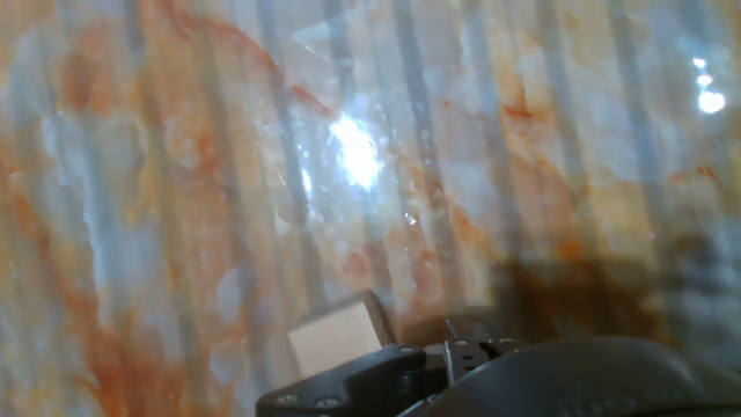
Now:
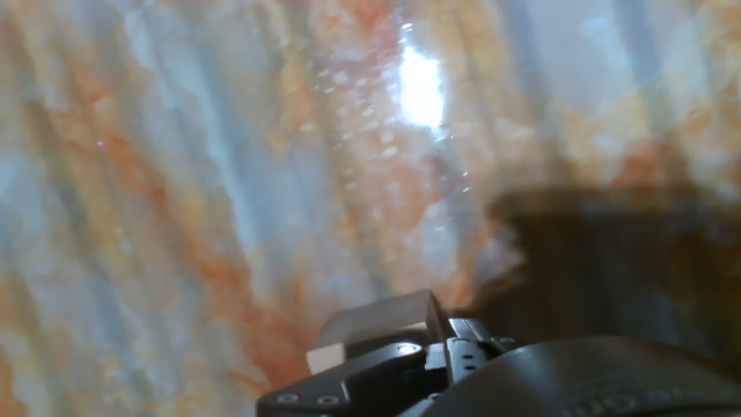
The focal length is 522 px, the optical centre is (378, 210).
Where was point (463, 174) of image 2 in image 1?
[251, 252]
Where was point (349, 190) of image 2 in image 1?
[174, 254]
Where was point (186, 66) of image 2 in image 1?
[78, 158]
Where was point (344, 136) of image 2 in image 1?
[176, 217]
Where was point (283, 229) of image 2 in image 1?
[125, 276]
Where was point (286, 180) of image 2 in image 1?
[133, 242]
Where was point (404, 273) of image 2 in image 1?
[204, 316]
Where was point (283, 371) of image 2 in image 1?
[112, 376]
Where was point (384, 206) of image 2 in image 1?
[197, 268]
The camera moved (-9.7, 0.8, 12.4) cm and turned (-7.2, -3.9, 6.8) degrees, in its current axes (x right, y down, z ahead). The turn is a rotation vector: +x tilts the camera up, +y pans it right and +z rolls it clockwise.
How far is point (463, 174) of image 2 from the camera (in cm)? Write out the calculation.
Match in image 1: (251, 252)
Lens distortion: small
Corrected for the turn = (251, 252) rotated by (7.2, 3.9, -6.8) degrees = (290, 199)
Disparity in x = 290 - 463 = -173 px
Pixels from centre = 290 - 378 = -88 px
Depth = (focal length * move right - pixels from centre * move ahead) / disparity = (522 * (-9.7) - (-88) * 12.4) / (-173) = (-5063.4 - (-1091.2)) / (-173) = -3972.2 / (-173) = 23.0 cm
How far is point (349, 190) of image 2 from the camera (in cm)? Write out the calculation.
Match in image 1: (174, 254)
Lens distortion: small
Corrected for the turn = (174, 254) rotated by (7.2, 3.9, -6.8) degrees = (217, 209)
Disparity in x = 217 - 349 = -132 px
Pixels from centre = 217 - 378 = -161 px
Depth = (focal length * move right - pixels from centre * move ahead) / disparity = (522 * (-9.7) - (-161) * 12.4) / (-132) = (-5063.4 - (-1996.4)) / (-132) = -3067 / (-132) = 23.2 cm
